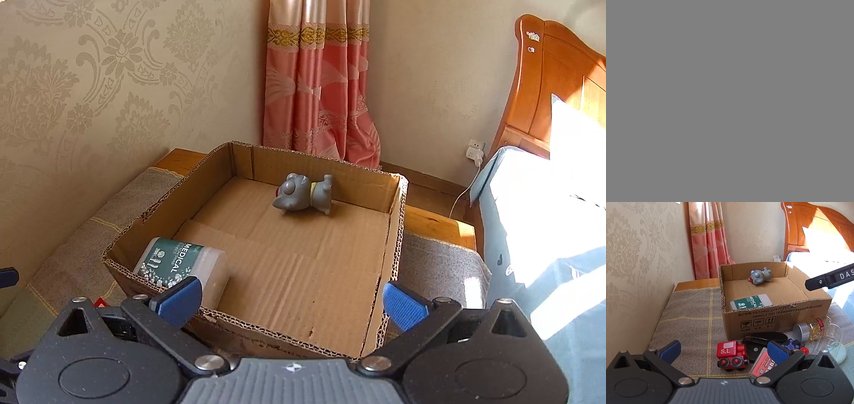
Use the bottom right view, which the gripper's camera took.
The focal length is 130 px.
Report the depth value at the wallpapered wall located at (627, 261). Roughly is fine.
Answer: That's 20 centimeters.
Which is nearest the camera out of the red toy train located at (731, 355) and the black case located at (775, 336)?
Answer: The red toy train.
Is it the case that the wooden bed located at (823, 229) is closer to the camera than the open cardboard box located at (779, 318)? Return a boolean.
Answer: False
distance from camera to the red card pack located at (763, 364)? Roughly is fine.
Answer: Its depth is about 20 centimeters.
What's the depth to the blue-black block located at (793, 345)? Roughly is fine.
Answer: Approximately 22 centimeters.
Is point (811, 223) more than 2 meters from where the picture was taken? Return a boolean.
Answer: False
